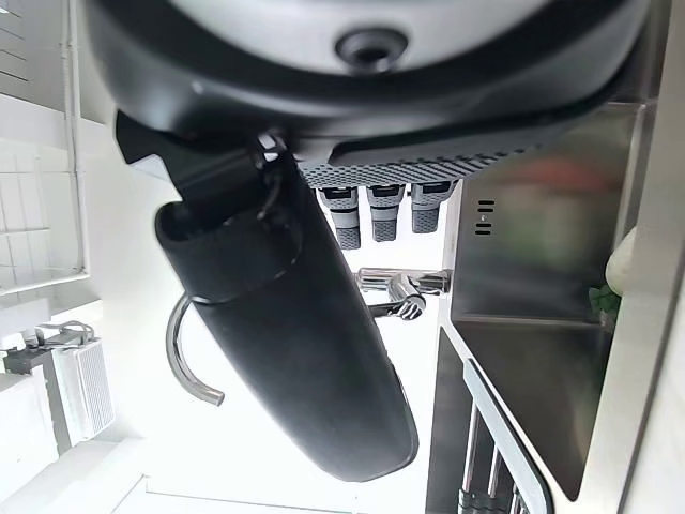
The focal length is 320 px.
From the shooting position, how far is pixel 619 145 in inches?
14.35

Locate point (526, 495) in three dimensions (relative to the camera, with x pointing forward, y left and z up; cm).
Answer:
(24.1, -13.9, -17.2)

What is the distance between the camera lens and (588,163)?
373mm

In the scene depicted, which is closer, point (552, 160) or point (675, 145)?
point (675, 145)

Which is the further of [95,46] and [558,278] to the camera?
[558,278]

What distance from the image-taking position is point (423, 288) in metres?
0.470

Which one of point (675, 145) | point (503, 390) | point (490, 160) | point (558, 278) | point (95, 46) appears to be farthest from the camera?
point (558, 278)

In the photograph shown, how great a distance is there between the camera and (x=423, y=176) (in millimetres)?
83

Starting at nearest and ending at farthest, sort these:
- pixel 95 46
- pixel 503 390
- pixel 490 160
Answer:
pixel 95 46 < pixel 490 160 < pixel 503 390

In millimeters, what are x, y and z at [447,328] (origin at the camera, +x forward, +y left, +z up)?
(444, -147, -84)

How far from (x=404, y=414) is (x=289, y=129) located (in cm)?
7.4

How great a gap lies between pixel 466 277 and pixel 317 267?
1.315ft

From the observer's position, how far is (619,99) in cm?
34.6

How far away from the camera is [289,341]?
0.215ft

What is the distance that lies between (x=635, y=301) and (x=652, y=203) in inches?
1.57

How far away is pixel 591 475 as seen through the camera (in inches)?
6.29

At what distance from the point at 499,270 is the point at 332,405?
15.78 inches

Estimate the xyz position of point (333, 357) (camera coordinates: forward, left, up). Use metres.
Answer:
(0.068, 0.002, -0.019)

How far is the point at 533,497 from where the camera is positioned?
0.751 feet

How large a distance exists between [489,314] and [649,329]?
31.8 centimetres

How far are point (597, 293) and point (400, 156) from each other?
0.463 m

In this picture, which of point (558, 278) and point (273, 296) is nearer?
point (273, 296)

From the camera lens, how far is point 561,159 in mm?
376
